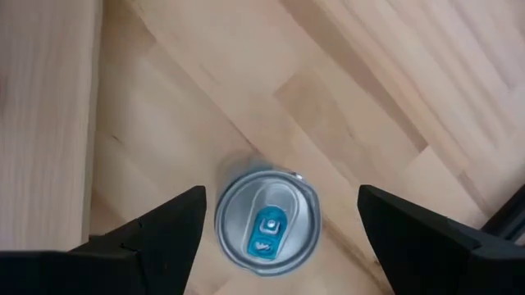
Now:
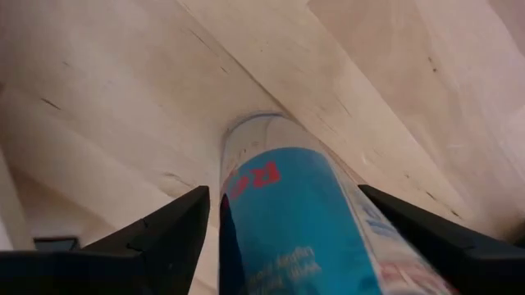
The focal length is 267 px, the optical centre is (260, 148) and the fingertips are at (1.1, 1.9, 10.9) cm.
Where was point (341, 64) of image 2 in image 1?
[293, 127]
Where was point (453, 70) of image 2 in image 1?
[361, 137]
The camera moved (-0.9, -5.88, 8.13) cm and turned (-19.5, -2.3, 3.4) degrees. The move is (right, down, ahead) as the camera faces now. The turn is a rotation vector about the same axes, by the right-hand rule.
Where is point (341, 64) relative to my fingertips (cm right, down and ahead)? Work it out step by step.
Match in image 1: (293, 127)
Lens distortion: small
Without the rotation = (293, 127) rotated by (19.5, 2.3, -3.4) degrees = (303, 26)
Parallax in x = 303 - 341 = -38 px
Pixels from centre = 303 - 260 = 43 px
Depth = (focal length * move right - pixels from centre * move ahead) / parallax = (267 * (-0.9) - 43 * 8.13) / (-38) = (-240.3 - 349.59) / (-38) = -589.89 / (-38) = 15.5 cm
Right of the camera = (x - centre x) * depth / focal length = (341 - 260) * 15.5 / 267 = 4.7 cm
Down from the camera = (y - centre y) * depth / focal length = (64 - 148) * 15.5 / 267 = -4.9 cm
From the fingertips = (right, down, depth) - fingertips = (4.7, -4.9, 15.5) - (1.1, 1.9, 10.9) = (3.6, -6.8, 4.6) cm
If I closed now, would that point be between the fingertips? no
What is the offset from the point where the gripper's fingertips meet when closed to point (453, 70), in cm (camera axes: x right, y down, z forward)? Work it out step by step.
Match in image 1: (361, 137)
Lens distortion: small
Without the rotation = (361, 137) rotated by (19.5, 2.3, -3.4) degrees = (379, 33)
Parallax in x = 379 - 453 = -74 px
Pixels from centre = 379 - 260 = 119 px
Depth = (focal length * move right - pixels from centre * move ahead) / parallax = (267 * (-0.9) - 119 * 8.13) / (-74) = (-240.3 - 967.47) / (-74) = -1207.77 / (-74) = 16.3 cm
Right of the camera: about 11.9 cm
Down from the camera: about -4.9 cm
From the fingertips = (right, down, depth) - fingertips = (11.9, -4.9, 16.3) - (1.1, 1.9, 10.9) = (10.8, -6.8, 5.4) cm
If I closed now, would that point be between the fingertips? no
